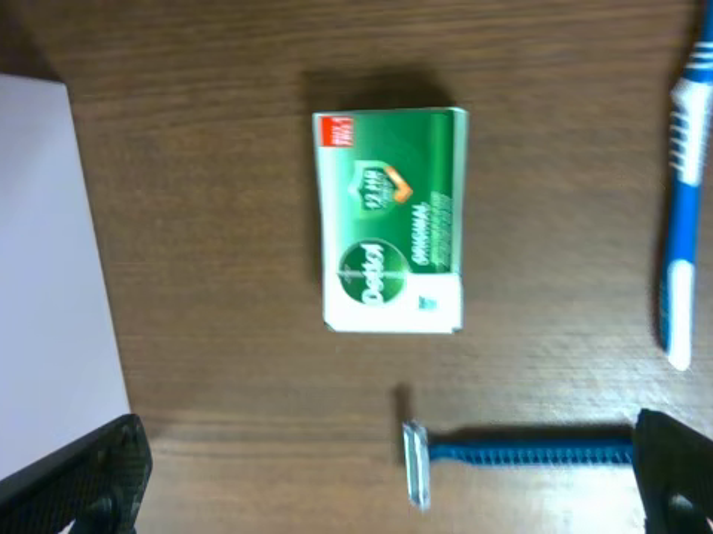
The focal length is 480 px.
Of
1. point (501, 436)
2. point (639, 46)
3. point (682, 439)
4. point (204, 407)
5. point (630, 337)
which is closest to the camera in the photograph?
point (682, 439)

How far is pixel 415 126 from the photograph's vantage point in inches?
6.91

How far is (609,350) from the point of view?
0.699 feet

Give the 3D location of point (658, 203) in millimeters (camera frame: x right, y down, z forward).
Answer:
(126, -26, 194)

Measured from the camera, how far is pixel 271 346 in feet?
0.778

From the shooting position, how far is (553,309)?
8.35 inches

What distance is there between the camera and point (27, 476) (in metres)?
0.071

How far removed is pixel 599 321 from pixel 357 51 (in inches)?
6.19

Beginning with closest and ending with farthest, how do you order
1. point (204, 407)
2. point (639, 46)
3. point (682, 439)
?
point (682, 439), point (639, 46), point (204, 407)

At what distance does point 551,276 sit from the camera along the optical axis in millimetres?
208

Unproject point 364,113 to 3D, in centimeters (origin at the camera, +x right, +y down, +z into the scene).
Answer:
(0.3, -5.7, 17.8)

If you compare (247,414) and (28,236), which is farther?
(247,414)

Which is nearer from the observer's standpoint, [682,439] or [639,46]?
[682,439]

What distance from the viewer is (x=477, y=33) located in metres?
0.189

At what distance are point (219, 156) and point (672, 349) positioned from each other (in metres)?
0.215

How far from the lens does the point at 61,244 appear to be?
0.694 ft

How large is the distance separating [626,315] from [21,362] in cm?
25.0

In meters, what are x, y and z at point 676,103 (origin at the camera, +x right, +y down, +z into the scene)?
(0.123, -0.063, 0.178)

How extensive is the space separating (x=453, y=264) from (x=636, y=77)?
104 millimetres

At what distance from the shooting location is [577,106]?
190 millimetres

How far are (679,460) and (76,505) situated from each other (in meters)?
0.098

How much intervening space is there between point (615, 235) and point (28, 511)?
0.210 meters

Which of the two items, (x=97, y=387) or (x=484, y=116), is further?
(x=97, y=387)
